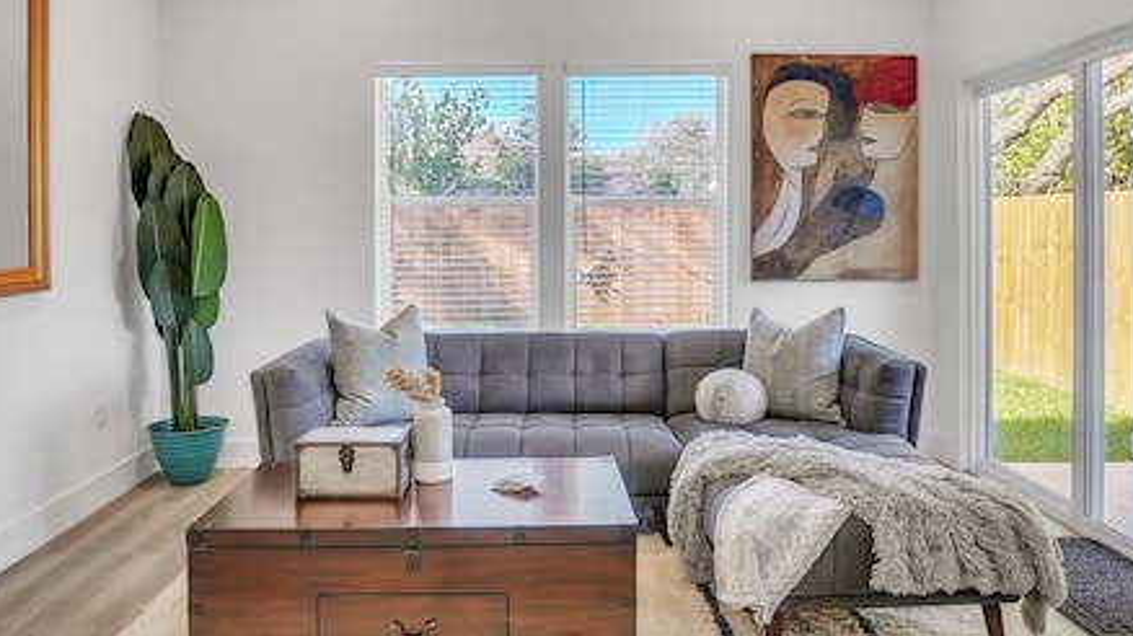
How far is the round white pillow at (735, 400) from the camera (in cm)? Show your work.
Edges: (693, 397), (767, 397)
Actual span ~ 30.5 cm
Apparent span = 767 - 693 = 74 px
Focal length ~ 890 px
Distance = focal length * actual span / apparent span = 890 * 30.5 / 74 = 366.8 cm
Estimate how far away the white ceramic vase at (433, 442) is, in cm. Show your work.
Edges: (432, 402), (433, 485)
Actual span ~ 24.9 cm
Apparent span = sqrt((433 - 432)**2 + (485 - 402)**2) = 83 px
Distance = focal length * actual span / apparent span = 890 * 24.9 / 83 = 267.0 cm
